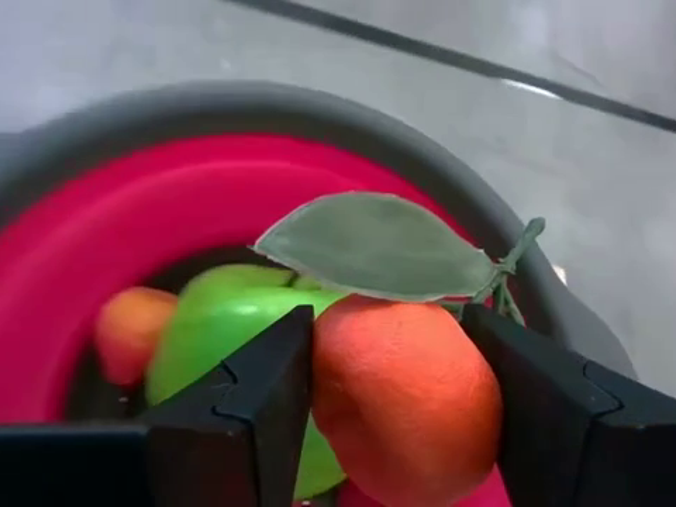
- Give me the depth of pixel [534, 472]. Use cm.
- 7.3 centimeters.
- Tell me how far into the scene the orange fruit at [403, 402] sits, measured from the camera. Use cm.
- 8.1 centimeters.
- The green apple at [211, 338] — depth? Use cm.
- 12.9 centimeters.
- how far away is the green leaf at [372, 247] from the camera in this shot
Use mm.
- 102 millimeters.
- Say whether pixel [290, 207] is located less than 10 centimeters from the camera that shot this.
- Nope.
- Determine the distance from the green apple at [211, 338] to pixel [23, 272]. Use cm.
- 6.1 centimeters.
